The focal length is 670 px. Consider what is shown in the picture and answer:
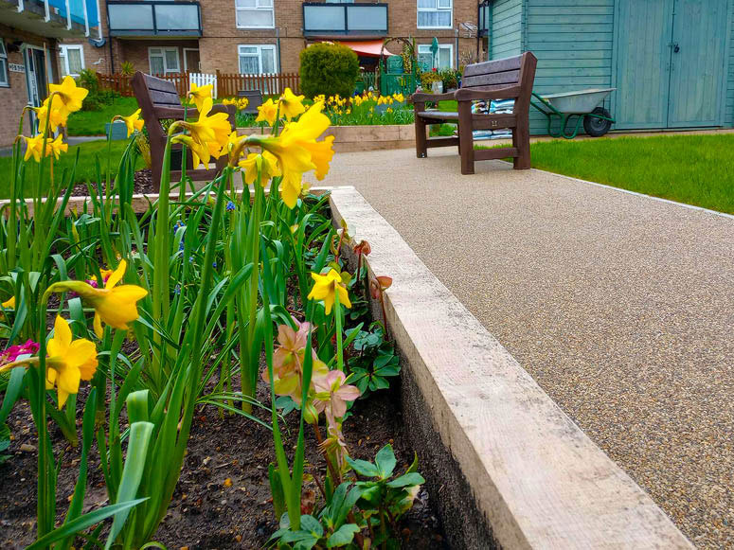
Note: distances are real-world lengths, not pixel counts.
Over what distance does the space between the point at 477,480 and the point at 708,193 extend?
4.14 m

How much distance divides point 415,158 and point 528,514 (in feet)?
23.8

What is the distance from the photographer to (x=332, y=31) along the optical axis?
2611cm

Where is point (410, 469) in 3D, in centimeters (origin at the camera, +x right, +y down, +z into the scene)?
(7, 32, 110)

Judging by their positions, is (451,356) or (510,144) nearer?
(451,356)

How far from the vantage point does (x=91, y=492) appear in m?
1.32

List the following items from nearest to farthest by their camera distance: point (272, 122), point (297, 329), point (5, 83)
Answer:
point (297, 329), point (272, 122), point (5, 83)

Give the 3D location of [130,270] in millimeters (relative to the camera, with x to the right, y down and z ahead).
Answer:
(-525, -10, 1495)

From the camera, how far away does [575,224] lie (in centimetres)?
367

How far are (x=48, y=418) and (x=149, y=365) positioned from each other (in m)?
0.32

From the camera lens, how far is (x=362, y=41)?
26676 millimetres

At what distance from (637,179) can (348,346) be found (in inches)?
162

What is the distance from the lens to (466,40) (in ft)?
87.8

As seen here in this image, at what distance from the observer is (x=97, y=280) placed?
1.59m

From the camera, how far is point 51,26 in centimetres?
1431

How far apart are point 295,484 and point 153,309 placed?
575mm

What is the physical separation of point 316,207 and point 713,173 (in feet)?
12.6

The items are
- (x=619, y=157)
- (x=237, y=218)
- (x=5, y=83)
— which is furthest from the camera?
(x=5, y=83)

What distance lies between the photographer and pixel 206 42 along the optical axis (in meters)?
26.0

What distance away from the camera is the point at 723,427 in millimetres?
1416

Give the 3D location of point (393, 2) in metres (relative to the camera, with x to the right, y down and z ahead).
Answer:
(1.04, -10.71, 26.38)

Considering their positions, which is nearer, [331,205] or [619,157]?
[331,205]
